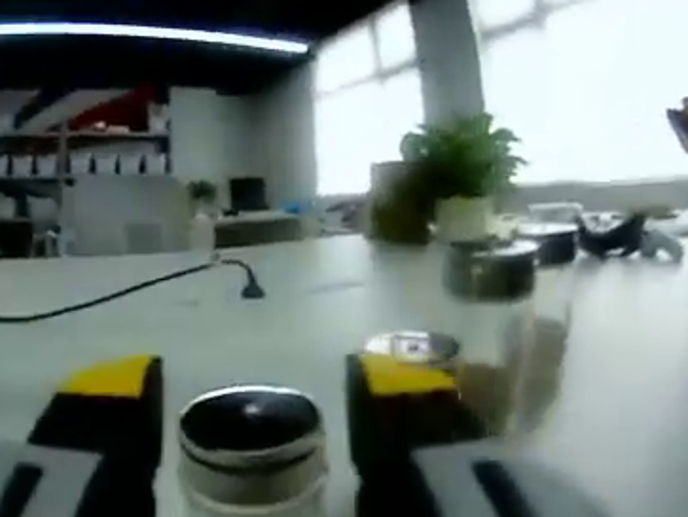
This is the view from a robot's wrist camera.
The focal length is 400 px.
sensor-to-bottle seen at <251, 463> distance (mm): 102
more distant: the spot at pixel <55, 264> or the potted plant seen at <459, 171>: potted plant seen at <459, 171>
measured distance the potted plant seen at <459, 171> to the bottle seen at <251, 463> (mm): 1022
measured depth of the spot at pixel <33, 93> (mm): 3863
depth offset the spot at pixel <381, 192> relative to the spot at pixel <448, 235> (mm): 244
